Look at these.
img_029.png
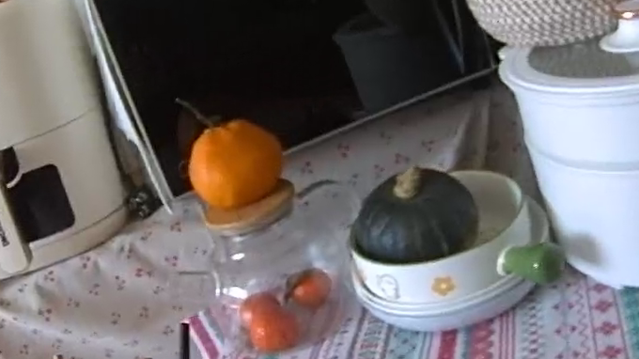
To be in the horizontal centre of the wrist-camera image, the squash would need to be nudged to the left.
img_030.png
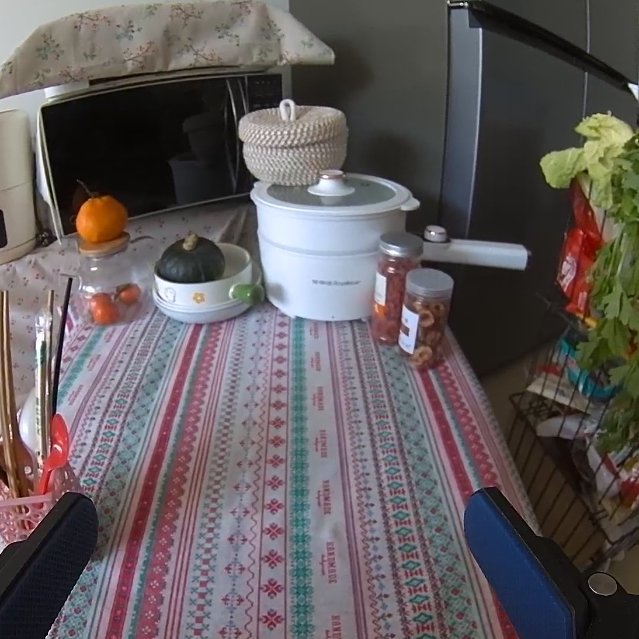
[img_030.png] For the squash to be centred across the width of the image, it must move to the right.
